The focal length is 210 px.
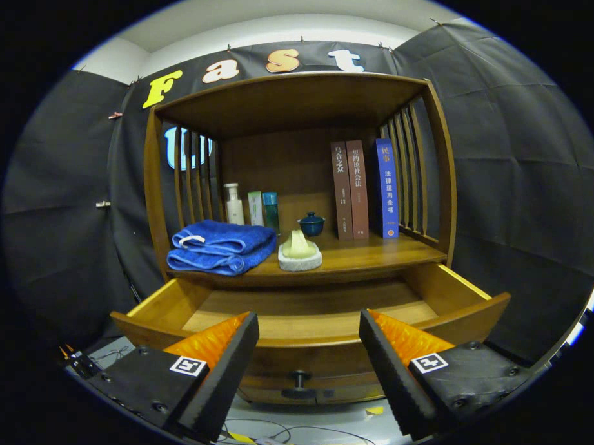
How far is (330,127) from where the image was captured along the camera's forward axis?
1.929 ft

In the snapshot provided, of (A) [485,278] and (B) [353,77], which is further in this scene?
(A) [485,278]

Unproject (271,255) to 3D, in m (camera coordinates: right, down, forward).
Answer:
(-0.053, 0.077, 0.421)

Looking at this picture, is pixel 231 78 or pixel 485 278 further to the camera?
pixel 231 78

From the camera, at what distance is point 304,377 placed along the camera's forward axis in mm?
170

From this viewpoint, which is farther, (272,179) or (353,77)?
(272,179)

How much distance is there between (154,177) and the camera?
324 millimetres

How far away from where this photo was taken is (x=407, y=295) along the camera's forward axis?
371mm

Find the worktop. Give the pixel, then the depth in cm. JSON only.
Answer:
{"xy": [369, 254], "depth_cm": 37.0}

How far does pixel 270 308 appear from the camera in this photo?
395 millimetres

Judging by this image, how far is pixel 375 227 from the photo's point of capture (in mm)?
529

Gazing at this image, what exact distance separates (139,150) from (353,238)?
1.28m

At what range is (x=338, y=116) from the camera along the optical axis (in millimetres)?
487

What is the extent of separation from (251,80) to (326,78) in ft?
0.42

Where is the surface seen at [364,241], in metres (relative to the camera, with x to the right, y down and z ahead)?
(0.153, 0.048, 0.461)

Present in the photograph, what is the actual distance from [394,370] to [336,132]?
67.3 cm

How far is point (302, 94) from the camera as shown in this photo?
350 mm

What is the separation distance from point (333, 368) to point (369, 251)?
10.42 inches
